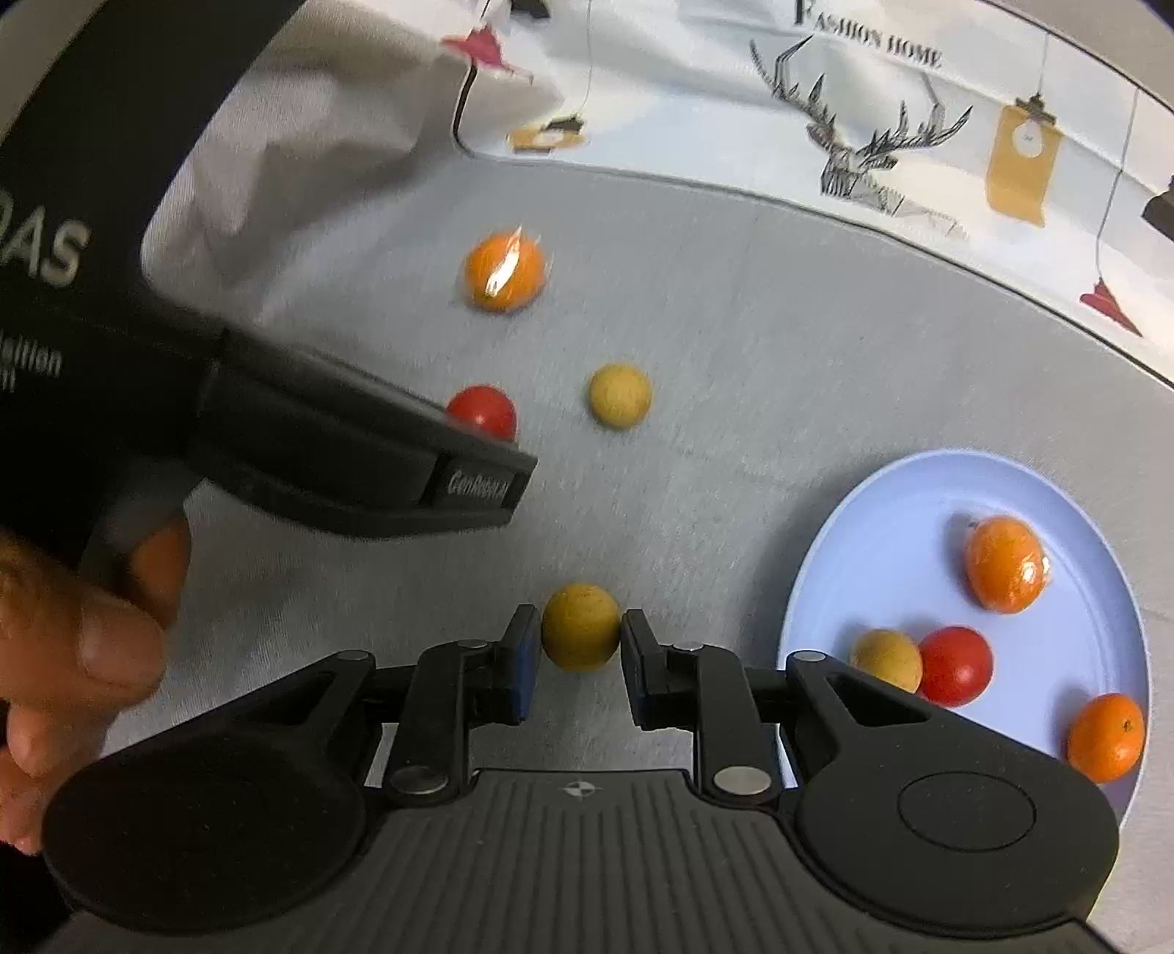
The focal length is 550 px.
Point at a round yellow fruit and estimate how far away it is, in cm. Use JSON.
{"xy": [580, 617], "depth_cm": 13.7}
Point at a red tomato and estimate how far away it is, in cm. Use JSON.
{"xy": [955, 657], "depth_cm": 15.4}
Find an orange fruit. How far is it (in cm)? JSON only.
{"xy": [1004, 555], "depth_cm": 16.8}
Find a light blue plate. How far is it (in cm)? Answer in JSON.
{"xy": [882, 561], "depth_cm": 19.6}
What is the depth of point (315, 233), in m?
0.284
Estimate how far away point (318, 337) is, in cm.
26.3
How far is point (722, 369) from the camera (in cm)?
24.9
